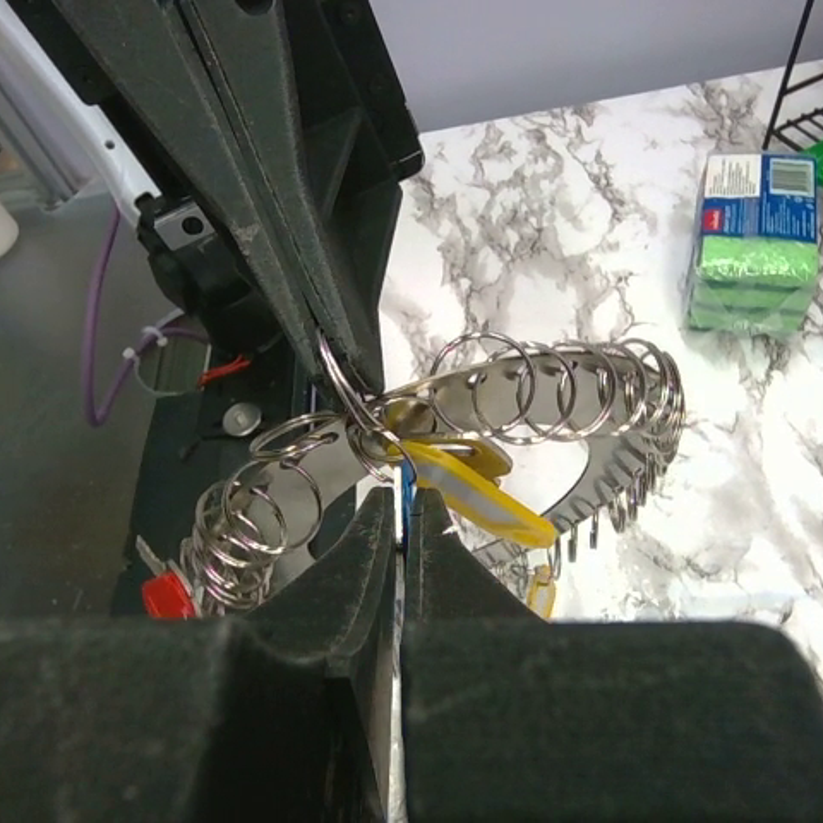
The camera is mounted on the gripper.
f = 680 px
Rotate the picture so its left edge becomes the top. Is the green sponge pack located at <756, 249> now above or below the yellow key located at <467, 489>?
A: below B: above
A

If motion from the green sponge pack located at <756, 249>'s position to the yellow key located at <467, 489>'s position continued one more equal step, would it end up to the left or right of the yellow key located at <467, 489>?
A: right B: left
B

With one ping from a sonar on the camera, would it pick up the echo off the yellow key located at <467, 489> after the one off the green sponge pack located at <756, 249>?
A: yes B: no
B

